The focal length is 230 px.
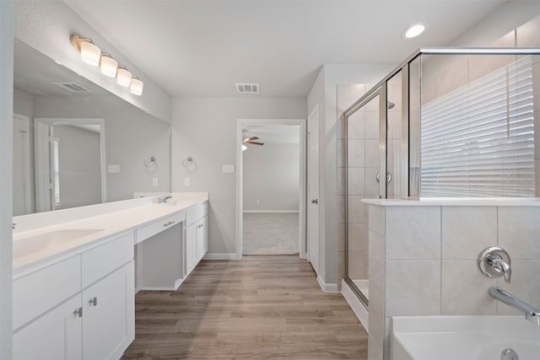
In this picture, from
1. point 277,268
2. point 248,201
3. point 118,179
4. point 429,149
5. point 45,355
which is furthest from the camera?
point 248,201

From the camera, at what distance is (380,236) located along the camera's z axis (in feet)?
3.84

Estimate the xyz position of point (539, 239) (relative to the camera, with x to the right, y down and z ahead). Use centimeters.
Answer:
(133, 29, 113)

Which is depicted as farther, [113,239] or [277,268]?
[277,268]

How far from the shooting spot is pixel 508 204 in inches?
44.0

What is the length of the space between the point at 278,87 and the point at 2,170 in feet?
9.04

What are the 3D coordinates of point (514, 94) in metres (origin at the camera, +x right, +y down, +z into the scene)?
(1.47, -0.51, 1.37)

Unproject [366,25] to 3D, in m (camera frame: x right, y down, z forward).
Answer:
(0.76, -1.21, 1.79)

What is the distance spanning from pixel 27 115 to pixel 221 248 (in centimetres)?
250

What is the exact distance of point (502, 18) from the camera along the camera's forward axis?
1.58 meters

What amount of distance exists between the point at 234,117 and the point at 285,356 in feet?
9.23

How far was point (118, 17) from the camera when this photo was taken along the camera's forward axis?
167 centimetres

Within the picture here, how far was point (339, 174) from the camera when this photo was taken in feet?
7.86

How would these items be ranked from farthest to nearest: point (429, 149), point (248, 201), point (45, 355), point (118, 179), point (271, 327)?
1. point (248, 201)
2. point (118, 179)
3. point (271, 327)
4. point (429, 149)
5. point (45, 355)

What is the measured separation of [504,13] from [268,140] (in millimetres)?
5963

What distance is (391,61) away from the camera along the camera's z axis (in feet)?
7.72

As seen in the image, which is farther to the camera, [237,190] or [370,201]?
[237,190]

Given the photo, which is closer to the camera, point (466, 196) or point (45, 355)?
point (45, 355)

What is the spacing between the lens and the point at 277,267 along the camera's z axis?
9.89ft

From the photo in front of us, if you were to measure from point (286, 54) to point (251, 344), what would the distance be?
8.03ft

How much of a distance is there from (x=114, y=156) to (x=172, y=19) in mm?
1304

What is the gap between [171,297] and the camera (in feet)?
7.34

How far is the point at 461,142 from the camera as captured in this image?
4.55 feet
